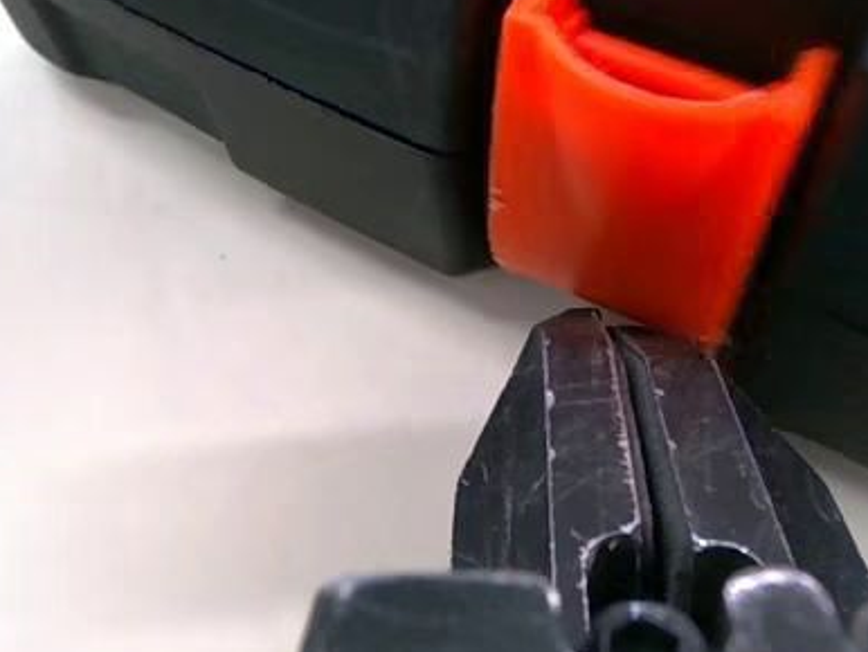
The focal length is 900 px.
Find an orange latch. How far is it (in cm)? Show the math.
Pixel: (651, 187)
Opposite edges: (494, 89), (778, 203)
Apparent span = √((778 - 494)² + (203 - 89)²) = 306 px
Real span ≈ 2.7 cm
Depth = focal length · real span / apparent span = 900 · 2.7 / 306 = 7.9 cm
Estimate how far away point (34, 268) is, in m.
0.12
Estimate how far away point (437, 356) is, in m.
0.11
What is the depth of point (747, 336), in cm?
9.6
